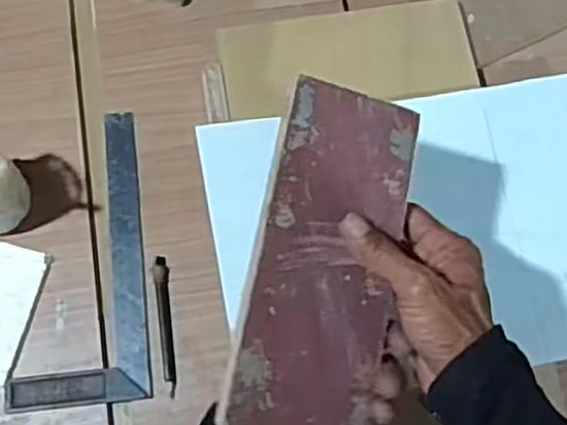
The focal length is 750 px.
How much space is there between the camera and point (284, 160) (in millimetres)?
453

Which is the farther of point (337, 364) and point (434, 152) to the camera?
point (434, 152)

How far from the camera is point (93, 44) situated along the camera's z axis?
68.9 centimetres

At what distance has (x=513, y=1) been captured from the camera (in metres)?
0.698

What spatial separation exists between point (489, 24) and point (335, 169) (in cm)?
31.8

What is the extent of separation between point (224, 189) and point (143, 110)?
116 millimetres

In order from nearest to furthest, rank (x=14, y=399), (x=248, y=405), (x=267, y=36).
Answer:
(x=248, y=405), (x=14, y=399), (x=267, y=36)

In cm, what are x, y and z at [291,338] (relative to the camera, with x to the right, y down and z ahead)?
(0.4, 7.2, 43.4)

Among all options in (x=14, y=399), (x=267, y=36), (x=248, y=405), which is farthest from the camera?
(x=267, y=36)

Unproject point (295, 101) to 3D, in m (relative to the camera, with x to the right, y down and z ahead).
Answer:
(0.007, -0.068, 0.461)

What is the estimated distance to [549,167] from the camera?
64.0 cm

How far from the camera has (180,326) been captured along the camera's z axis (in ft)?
2.008

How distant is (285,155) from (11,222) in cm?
27.7

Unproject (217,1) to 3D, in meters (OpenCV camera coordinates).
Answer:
(-0.063, -0.200, 0.705)

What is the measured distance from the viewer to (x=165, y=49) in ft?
2.254

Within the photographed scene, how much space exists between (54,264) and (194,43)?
0.238 metres

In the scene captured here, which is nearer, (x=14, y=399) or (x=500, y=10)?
(x=14, y=399)

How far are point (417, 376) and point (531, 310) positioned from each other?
0.632ft

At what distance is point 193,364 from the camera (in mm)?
600

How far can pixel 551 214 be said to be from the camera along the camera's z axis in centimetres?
62.9

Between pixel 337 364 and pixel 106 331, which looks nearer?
pixel 337 364

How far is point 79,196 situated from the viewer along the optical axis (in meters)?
0.647

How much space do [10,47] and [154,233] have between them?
0.231m
